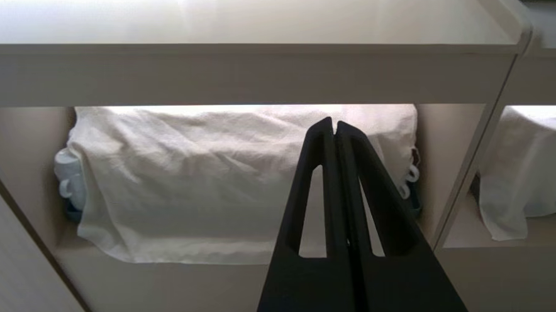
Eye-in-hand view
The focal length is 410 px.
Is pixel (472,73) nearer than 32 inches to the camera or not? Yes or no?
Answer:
yes
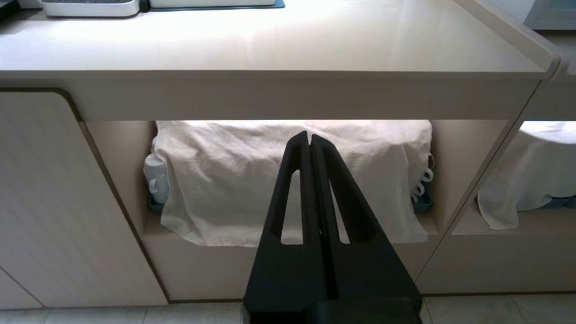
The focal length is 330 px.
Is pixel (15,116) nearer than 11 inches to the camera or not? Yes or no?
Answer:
no
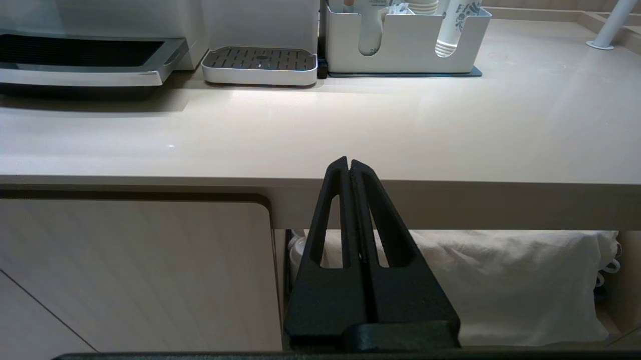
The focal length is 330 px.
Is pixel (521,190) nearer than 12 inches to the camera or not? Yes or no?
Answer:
no
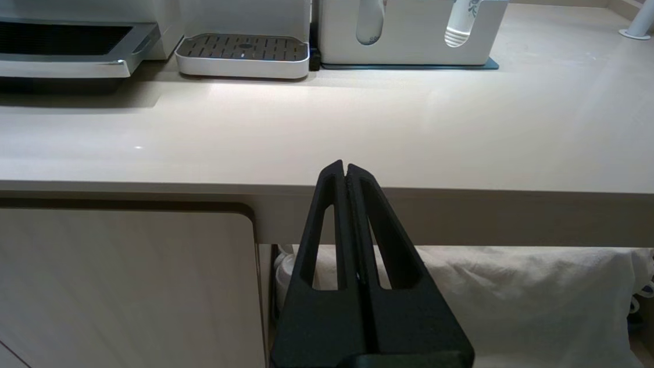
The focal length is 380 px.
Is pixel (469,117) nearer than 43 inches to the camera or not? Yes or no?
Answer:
yes
